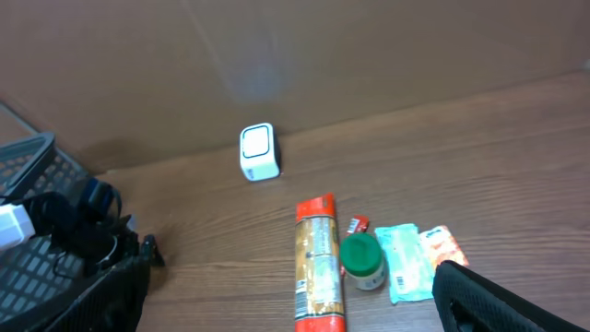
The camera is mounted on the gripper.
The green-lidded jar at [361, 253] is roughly six centimetres across.
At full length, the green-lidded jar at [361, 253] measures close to nine centimetres.
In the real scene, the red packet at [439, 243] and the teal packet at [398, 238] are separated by six centimetres, point to point.
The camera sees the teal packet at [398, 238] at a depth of fifty-two centimetres.
